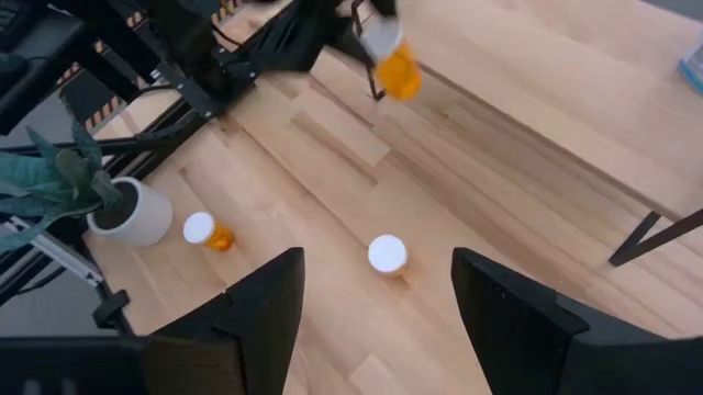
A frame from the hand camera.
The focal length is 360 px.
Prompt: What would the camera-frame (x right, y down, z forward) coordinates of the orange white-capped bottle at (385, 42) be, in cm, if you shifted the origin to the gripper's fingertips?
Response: (2.2, -15.7, 20.3)

